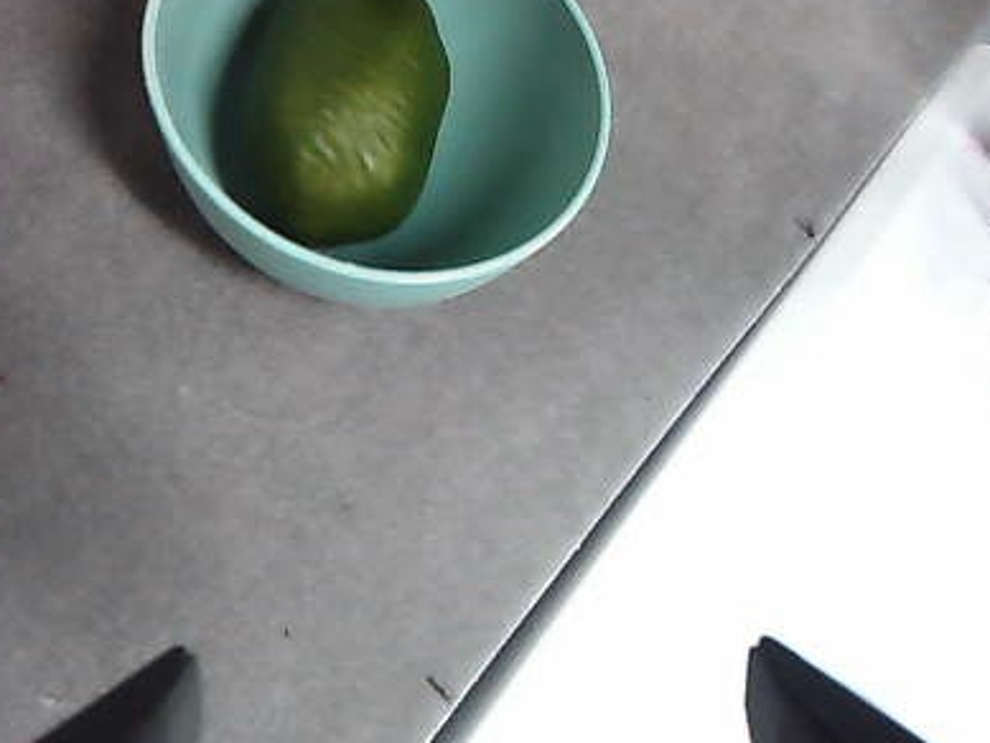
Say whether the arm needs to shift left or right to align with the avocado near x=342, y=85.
I'm going with left.

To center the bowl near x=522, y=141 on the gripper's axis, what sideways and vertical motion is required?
Go 1.2 centimeters right and 2.3 centimeters up.

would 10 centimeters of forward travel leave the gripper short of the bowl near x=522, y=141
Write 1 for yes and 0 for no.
1

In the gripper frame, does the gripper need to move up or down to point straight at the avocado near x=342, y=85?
You'd move up.

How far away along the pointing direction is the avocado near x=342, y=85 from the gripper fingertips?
Something like 20.1 centimeters.

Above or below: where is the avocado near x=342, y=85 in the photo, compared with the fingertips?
The avocado near x=342, y=85 appears above the fingertips in the photo.

